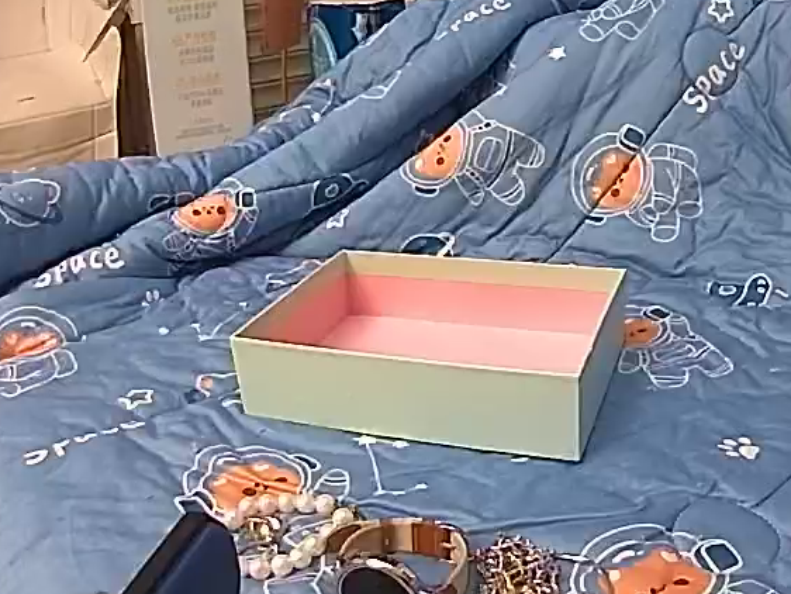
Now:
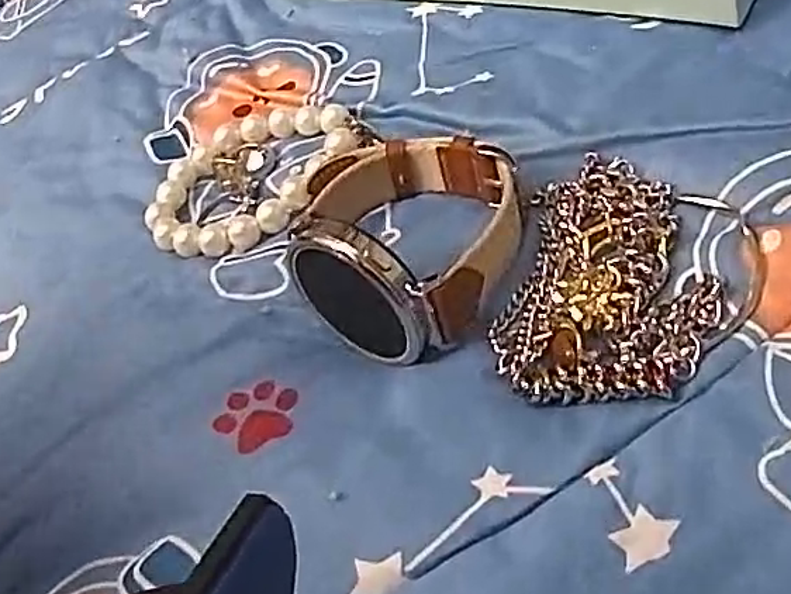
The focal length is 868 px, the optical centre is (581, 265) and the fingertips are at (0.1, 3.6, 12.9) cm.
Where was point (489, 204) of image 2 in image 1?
[443, 557]
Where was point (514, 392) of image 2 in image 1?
out of view
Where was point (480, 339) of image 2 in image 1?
out of view
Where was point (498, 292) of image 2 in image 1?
out of view
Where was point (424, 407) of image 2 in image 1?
out of view
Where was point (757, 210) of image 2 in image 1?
[604, 561]
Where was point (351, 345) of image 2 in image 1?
out of view
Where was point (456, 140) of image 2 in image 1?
[423, 520]
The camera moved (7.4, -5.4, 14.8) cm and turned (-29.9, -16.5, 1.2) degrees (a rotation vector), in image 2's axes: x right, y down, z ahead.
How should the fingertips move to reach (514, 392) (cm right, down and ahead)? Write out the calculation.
Same point in image 1: out of view, so can't triangulate
Depth ≈ 19.2 cm
Right of the camera = (x - centre x) * depth / focal length = (514 - 581) * 19.2 / 868 = -1.5 cm
Down from the camera = (y - centre y) * depth / focal length = (392 - 265) * 19.2 / 868 = 2.8 cm
Offset = (right, down, depth) - fingertips = (-1.5, 2.8, 19.2) - (0.1, 3.6, 12.9) = (-1.6, -0.8, 6.3) cm
If I closed now, would that point be between the fingertips? no
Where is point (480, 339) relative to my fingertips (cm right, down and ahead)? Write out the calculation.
Same point in image 1: out of view, so can't triangulate
Depth ≈ 20.2 cm
Right of the camera = (x - centre x) * depth / focal length = (480 - 581) * 20.2 / 868 = -2.4 cm
Down from the camera = (y - centre y) * depth / focal length = (339 - 265) * 20.2 / 868 = 1.7 cm
Offset = (right, down, depth) - fingertips = (-2.4, 1.7, 20.2) - (0.1, 3.6, 12.9) = (-2.5, -1.9, 7.3) cm
If I closed now, would that point be between the fingertips? no
